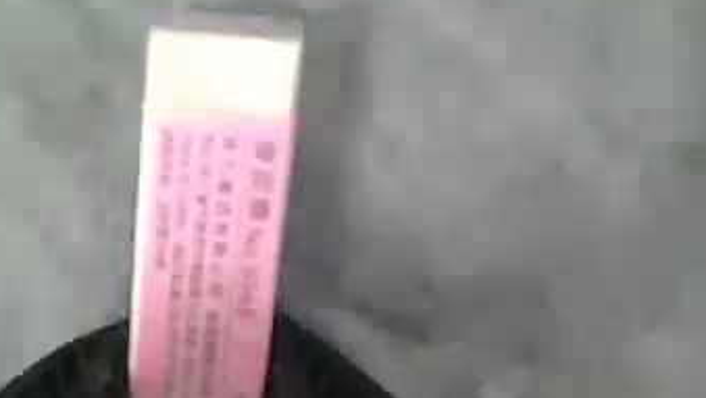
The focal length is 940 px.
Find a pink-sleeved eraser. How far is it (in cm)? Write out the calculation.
Pixel: (213, 180)
Edge pixels: (135, 262), (278, 274)
Apparent size = sqrt((278 - 135)^2 + (274 - 262)^2) = 144 px
True size ≈ 1.6 cm
Depth = focal length * true size / apparent size = 940 * 1.6 / 144 = 10.4 cm
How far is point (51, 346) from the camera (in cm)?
12.2
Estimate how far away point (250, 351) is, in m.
0.111
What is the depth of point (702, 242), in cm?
11.7
